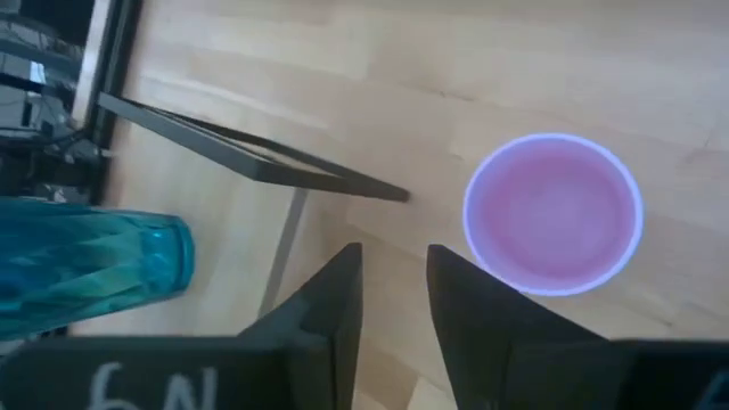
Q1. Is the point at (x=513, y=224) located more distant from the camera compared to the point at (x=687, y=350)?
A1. Yes

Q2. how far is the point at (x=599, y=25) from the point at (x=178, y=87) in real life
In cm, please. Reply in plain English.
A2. A string stretched from the point at (x=178, y=87) to the point at (x=599, y=25) would measure 55.5 cm.

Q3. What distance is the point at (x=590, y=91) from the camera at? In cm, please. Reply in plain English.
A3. The distance from the camera to the point at (x=590, y=91) is 27.8 cm.

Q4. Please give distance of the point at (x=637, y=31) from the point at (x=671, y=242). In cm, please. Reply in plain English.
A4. The vector from the point at (x=637, y=31) to the point at (x=671, y=242) has a length of 15.3 cm.

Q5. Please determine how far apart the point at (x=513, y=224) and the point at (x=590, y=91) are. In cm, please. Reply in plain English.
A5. The Euclidean distance from the point at (x=513, y=224) to the point at (x=590, y=91) measures 11.6 cm.

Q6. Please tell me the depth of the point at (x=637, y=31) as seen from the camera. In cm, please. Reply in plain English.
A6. The camera depth at the point at (x=637, y=31) is 26.6 cm.

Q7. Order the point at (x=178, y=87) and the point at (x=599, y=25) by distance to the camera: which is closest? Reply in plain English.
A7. Of the point at (x=178, y=87) and the point at (x=599, y=25), nearest the camera position is the point at (x=599, y=25).

